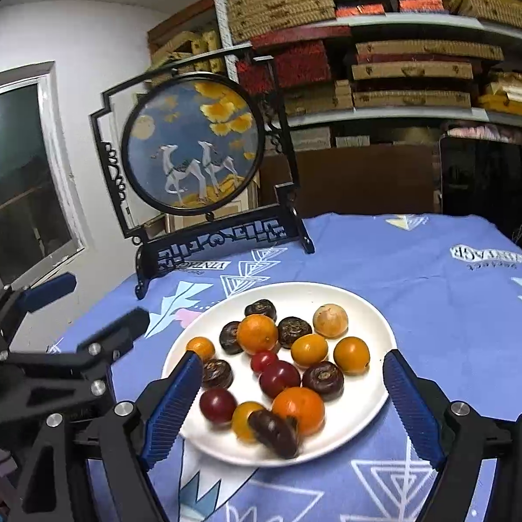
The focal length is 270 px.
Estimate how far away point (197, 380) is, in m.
0.110
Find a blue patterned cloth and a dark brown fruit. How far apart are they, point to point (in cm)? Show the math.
Blue patterned cloth: at (476, 320), depth: about 28.6 cm
Dark brown fruit: at (227, 338), depth: about 31.6 cm
Difference in the image plane: about 31.3 cm
Depth difference = 31.6 - 28.6 = 3.0 cm
Distance = sqrt(difference in the image plane^2 + depth difference^2) = sqrt(31.3^2 + 3.0^2) = 31.4 cm
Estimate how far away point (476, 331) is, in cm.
27.2
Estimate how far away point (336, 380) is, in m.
0.242
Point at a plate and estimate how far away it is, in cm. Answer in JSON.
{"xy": [354, 409], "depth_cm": 22.8}
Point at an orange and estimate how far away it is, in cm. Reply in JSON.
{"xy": [300, 404], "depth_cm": 20.7}
